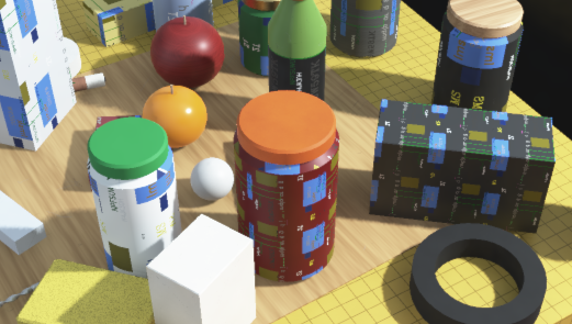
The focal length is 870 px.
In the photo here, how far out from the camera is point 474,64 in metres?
0.844

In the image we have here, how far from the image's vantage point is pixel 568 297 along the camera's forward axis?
2.426 ft

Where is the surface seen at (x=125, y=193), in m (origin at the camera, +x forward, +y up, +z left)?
(0.657, -0.023, 0.118)

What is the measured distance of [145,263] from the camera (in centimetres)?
71.0

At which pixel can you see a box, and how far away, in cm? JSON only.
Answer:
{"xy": [17, 36], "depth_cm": 80.4}

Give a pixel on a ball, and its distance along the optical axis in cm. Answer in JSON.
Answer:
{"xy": [212, 179], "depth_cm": 80.0}

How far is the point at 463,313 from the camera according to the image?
27.48 inches

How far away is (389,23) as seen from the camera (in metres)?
0.973

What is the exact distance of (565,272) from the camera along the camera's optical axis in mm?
760

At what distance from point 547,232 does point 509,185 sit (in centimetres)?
7.4

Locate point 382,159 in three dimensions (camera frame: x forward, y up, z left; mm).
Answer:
(764, 2, -85)

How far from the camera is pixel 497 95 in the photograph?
0.873 m

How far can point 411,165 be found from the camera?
2.501 ft

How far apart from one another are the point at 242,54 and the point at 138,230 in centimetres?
33.8
